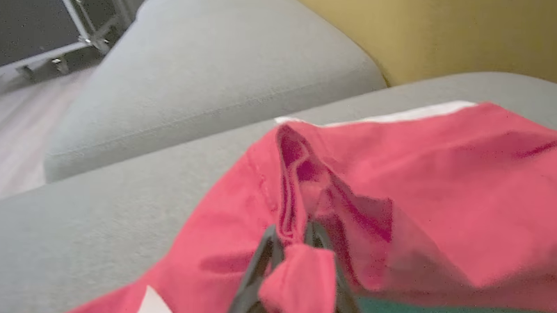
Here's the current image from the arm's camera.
From where the picture was taken, point 84,113 is about 567 mm away.
Between point 361,30 and point 29,183, the one that lies farther from the camera is point 29,183.
Comparing point 117,234 and point 500,39, the smaller distance from the camera belongs to point 117,234.
The camera sees point 459,162 at a depth of 184 mm.
The range from the camera to point 110,92 is 602 mm.
